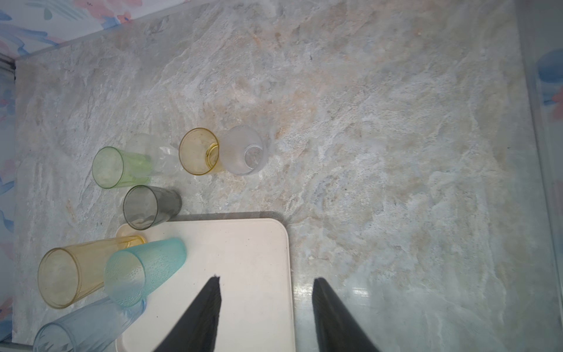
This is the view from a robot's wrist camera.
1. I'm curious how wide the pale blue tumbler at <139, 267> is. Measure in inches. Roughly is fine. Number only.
3
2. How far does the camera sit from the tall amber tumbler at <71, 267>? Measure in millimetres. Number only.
297
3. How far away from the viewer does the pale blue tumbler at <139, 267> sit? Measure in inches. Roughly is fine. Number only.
12
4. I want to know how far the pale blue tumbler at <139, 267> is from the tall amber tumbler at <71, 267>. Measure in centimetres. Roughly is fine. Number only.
10
